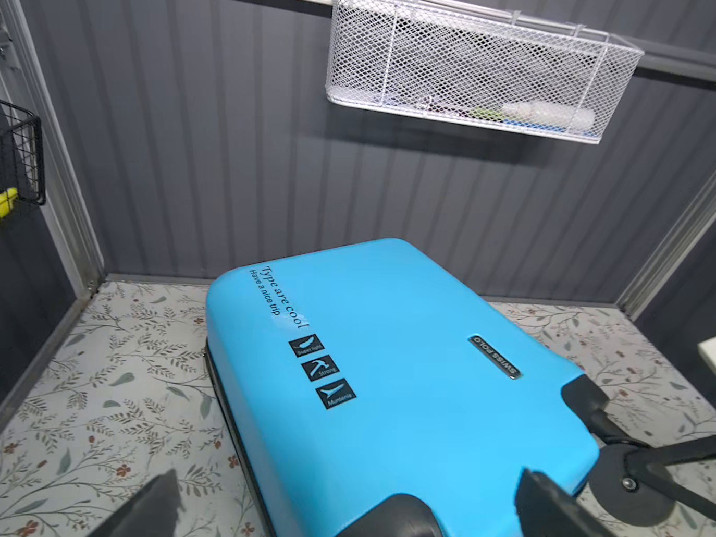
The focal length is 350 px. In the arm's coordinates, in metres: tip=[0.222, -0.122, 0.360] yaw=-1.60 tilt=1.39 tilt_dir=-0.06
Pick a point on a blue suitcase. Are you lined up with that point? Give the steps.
Blue suitcase: pixel (393, 400)
Spot straight below the gripper: below the picture
Gap right in the picture ≈ 0.059 m
Gap up in the picture ≈ 0.131 m
Picture right, in the arm's axes = (cos(yaw), sin(yaw)) = (cos(-1.60), sin(-1.60)) = (-0.029, -1.000)
Picture up, in the arm's axes = (-sin(yaw), cos(yaw)) = (1.000, -0.029)
Move = gap right × picture right + gap up × picture up = 0.059 × (-0.029, -1.000) + 0.131 × (1.000, -0.029) = (0.129, -0.063) m
Goal = tip + move = (0.222, -0.122) + (0.129, -0.063) = (0.351, -0.185) m
Distance to move = √(0.129² + (-0.063)²) = 0.144 m
Lined up (within 0.02 m)? 0.144 ≥ 0.02, so no
